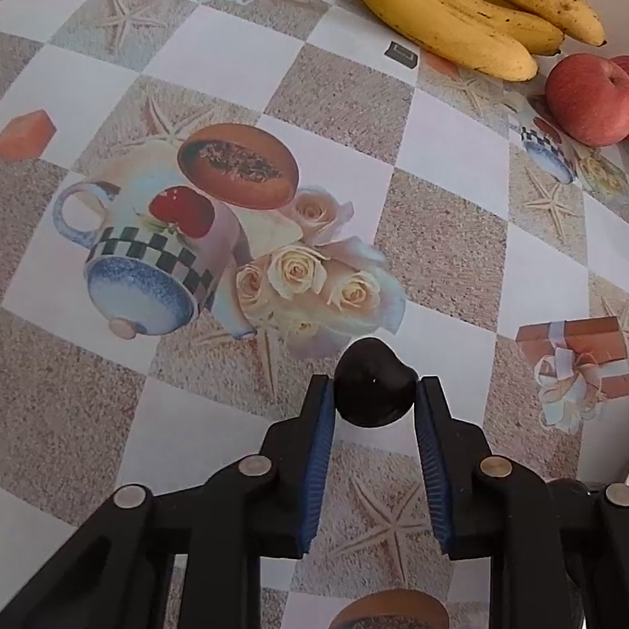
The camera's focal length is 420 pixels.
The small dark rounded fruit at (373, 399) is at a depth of 4.7 inches.
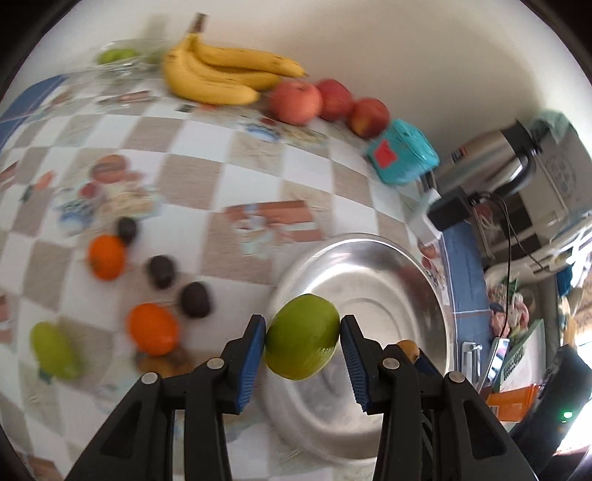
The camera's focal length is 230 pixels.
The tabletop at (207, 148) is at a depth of 8.6 inches.
